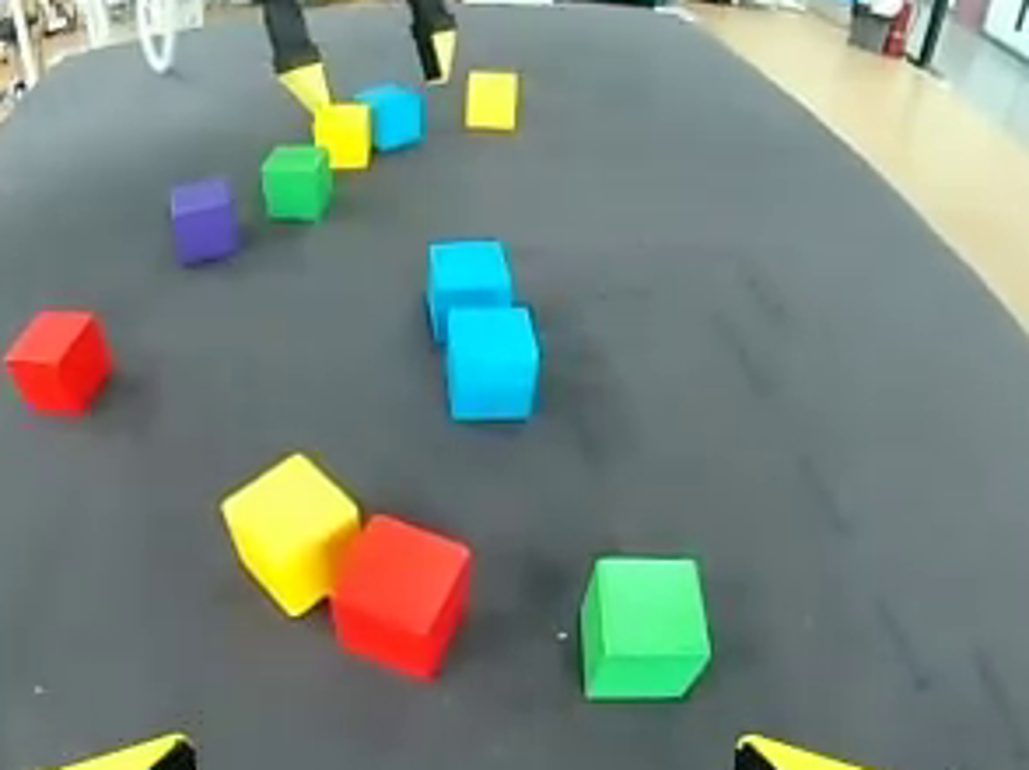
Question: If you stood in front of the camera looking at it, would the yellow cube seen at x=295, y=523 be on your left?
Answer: No.

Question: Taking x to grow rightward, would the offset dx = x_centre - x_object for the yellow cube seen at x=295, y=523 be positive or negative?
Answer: Positive.

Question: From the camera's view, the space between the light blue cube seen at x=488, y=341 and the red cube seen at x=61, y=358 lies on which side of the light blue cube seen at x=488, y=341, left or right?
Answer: Left.

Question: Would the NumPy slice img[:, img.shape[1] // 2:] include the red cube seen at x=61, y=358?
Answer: No.

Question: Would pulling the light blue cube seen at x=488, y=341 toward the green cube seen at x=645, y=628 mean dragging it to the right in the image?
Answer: Yes.

